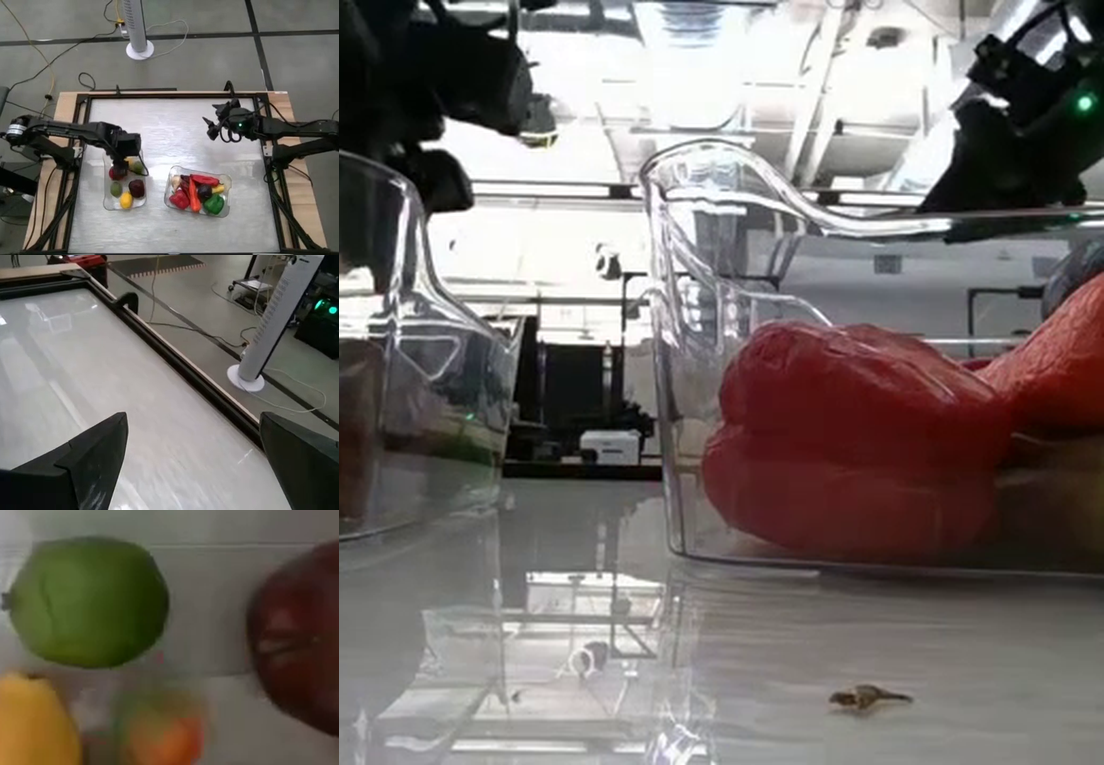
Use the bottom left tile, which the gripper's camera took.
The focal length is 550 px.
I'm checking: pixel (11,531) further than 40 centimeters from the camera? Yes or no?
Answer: No
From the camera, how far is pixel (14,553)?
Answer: 21.1 centimeters
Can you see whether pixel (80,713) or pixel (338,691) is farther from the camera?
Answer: Pixel (80,713)
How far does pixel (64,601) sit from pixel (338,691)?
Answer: 9.3 centimeters
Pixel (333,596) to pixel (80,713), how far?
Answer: 10.1 centimeters
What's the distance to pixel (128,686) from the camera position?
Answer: 22.5 centimeters
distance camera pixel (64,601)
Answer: 17.3 centimeters
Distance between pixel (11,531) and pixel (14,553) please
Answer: 0.8 centimeters
